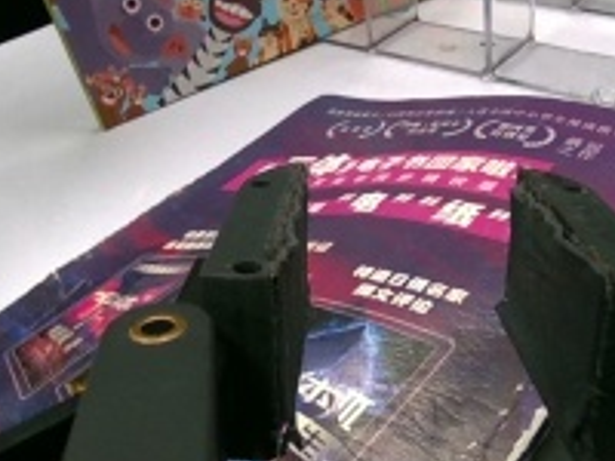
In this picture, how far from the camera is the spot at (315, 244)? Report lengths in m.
about 0.202 m
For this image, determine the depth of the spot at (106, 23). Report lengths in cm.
about 34.8 cm
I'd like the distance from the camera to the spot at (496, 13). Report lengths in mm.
about 403 mm
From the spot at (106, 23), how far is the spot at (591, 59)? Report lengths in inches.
about 10.0 in
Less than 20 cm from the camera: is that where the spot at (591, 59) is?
no
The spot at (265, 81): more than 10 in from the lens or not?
yes
